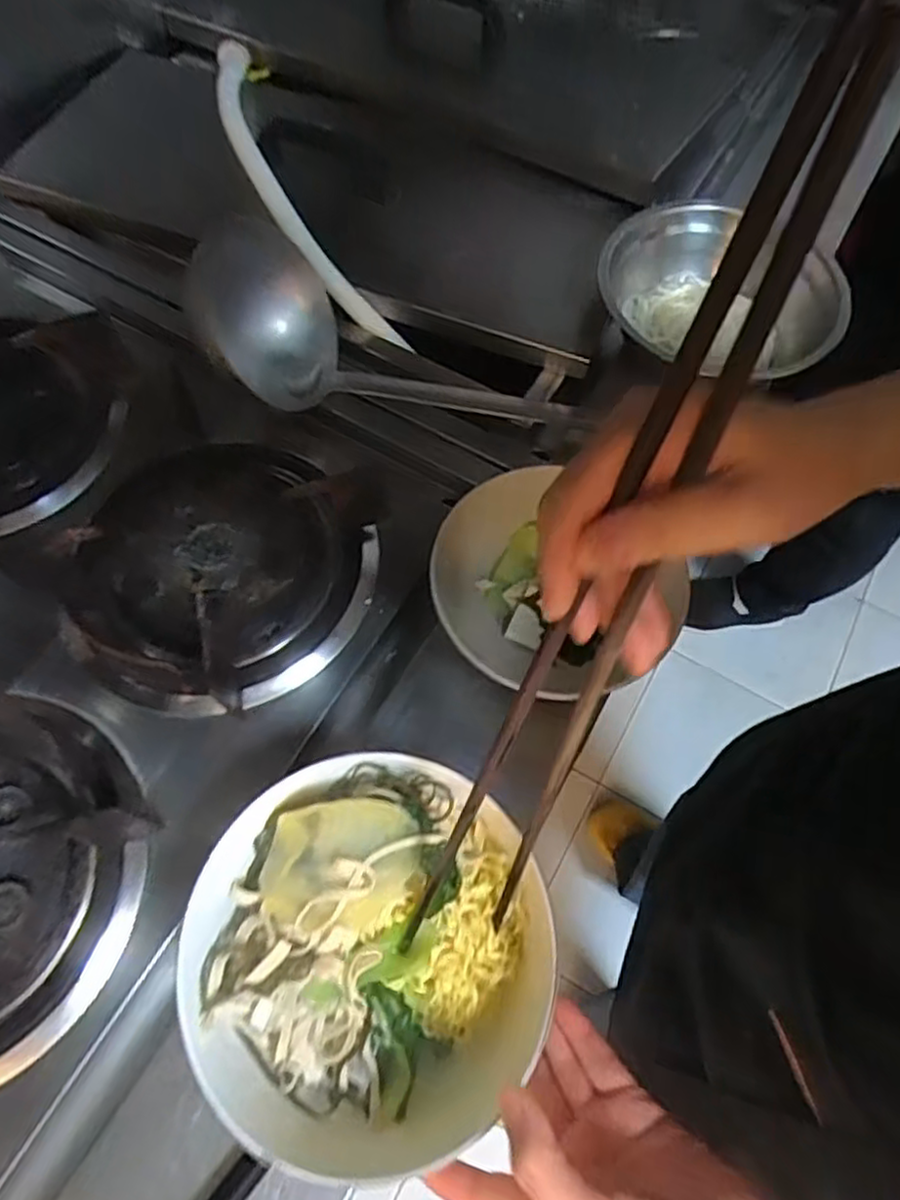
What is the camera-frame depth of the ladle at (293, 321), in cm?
51.7
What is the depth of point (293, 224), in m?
0.61
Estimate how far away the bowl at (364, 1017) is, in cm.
34.5
